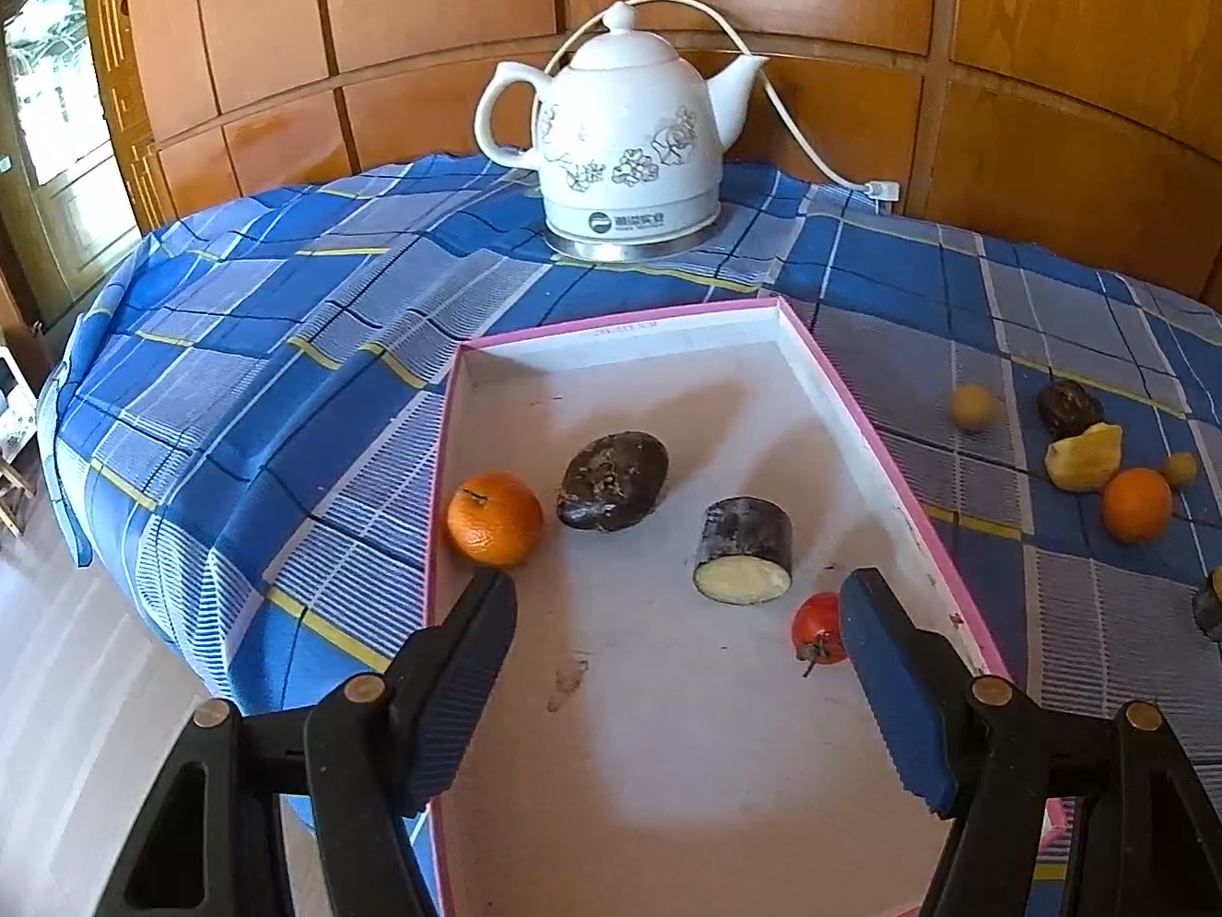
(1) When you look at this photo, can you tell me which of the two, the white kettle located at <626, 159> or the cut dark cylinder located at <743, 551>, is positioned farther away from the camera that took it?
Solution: The white kettle, by depth.
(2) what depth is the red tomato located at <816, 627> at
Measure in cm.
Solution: 18.2 centimeters.
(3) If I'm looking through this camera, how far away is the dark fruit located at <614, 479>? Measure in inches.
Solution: That's 8.7 inches.
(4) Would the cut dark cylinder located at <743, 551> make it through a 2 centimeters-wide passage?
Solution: No.
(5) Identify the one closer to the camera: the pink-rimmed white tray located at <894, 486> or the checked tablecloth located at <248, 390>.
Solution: The pink-rimmed white tray sits closer.
